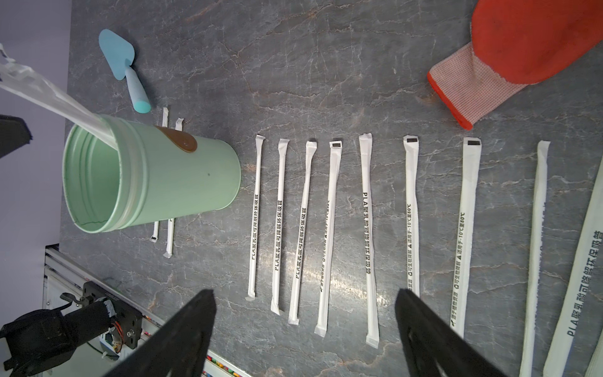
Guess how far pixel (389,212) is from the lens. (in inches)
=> That's 9.6 inches.
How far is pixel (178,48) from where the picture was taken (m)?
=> That's 0.368 meters.
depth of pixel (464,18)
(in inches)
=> 8.4 inches.
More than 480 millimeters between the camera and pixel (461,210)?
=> No.
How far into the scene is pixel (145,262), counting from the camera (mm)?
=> 414 millimeters, roughly.
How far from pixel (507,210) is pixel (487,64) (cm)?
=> Looks like 13.1 centimeters.
